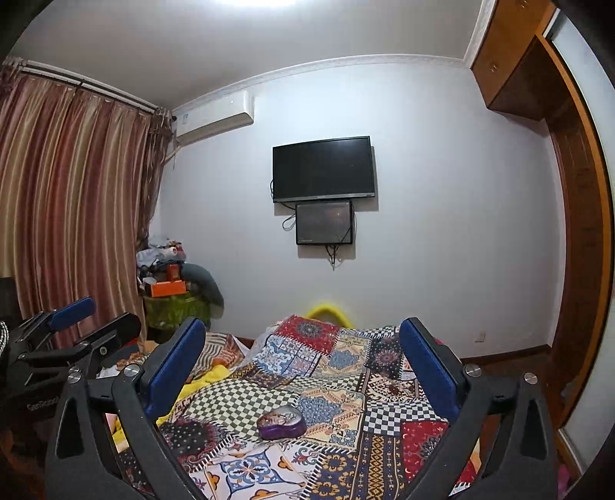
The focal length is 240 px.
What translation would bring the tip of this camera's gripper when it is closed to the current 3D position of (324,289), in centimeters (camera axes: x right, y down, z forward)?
(17.4, 21.5, 156.3)

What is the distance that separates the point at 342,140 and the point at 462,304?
57.12 inches

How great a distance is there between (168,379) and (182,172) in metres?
2.417

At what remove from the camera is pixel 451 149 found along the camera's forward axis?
1.334 m

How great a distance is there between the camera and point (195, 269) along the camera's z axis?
1.743m

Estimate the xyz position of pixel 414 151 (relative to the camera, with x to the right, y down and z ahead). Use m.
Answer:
(0.811, -0.725, 1.422)

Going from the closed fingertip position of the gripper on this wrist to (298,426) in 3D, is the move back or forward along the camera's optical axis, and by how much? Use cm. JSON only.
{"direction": "forward", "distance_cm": 24.3}

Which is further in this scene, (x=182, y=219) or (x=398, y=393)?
(x=182, y=219)

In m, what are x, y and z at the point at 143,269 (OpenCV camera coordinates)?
(-1.310, 0.129, 1.678)

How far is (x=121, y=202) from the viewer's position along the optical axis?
5.295 feet

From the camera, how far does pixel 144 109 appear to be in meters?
1.710

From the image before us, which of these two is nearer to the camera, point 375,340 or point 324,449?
point 324,449

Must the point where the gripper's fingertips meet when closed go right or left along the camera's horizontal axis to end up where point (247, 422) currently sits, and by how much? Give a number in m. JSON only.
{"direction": "left", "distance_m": 0.119}

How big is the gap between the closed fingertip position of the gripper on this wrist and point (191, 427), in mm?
478

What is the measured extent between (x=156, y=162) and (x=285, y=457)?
99.96 inches

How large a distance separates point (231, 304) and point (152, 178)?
4.848 feet

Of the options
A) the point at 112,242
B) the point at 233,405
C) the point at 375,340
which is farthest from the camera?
the point at 112,242

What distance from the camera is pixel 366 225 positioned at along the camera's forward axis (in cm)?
156.9

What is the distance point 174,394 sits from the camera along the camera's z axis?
7.7 centimetres

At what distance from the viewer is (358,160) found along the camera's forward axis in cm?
149.0

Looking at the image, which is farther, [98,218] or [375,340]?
[98,218]

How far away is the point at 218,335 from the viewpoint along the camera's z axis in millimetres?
1246

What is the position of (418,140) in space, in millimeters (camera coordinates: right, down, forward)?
(848, -813, 1406)

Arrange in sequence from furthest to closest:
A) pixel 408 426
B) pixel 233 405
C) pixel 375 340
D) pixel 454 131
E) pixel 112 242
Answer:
pixel 112 242
pixel 454 131
pixel 375 340
pixel 233 405
pixel 408 426

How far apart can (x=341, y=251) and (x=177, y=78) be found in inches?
83.18

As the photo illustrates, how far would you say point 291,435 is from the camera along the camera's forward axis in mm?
363

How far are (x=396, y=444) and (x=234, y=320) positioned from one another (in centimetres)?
178.4
